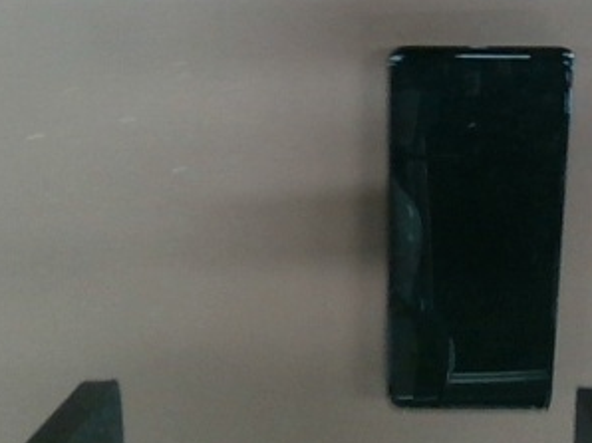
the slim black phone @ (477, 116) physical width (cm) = 6.7
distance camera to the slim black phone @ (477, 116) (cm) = 28.9
